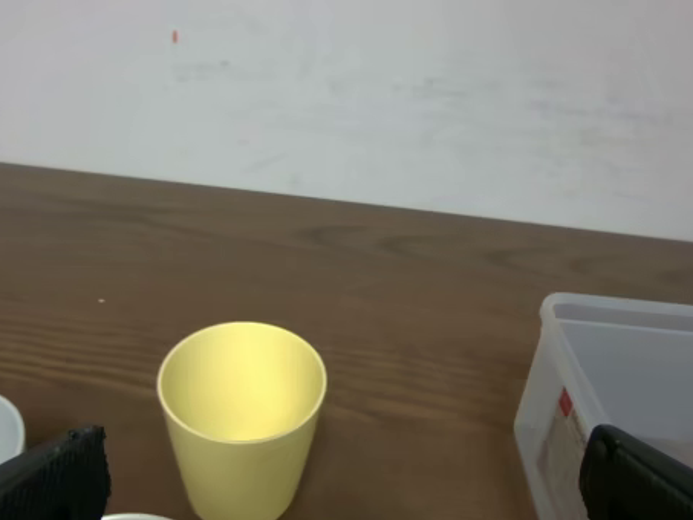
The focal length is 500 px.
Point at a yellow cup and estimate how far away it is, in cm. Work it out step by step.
Pixel: (240, 375)
Opposite edges: (225, 324), (279, 515)
Apparent span = √((279 − 225)² + (515 − 324)²) = 198 px
Actual span ≈ 9.9 cm
Distance = focal length × actual span / apparent span = 500 × 9.9 / 198 = 25.0 cm
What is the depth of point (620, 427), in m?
0.33
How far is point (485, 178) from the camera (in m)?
0.58
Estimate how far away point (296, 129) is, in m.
0.56
